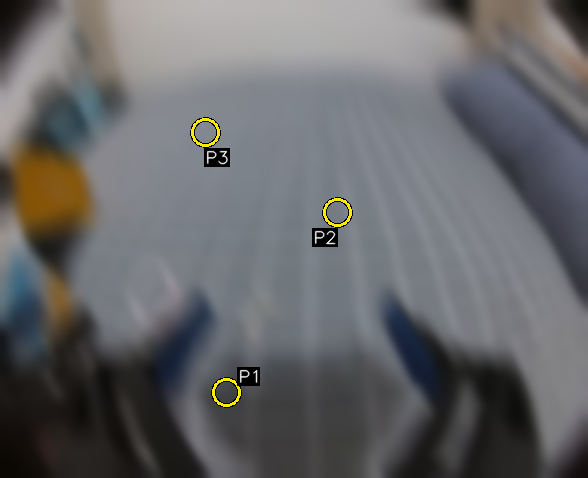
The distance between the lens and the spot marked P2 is 29.4 cm.
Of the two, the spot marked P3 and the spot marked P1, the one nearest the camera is the spot marked P1.
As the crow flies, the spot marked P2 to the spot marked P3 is 40.6 cm.
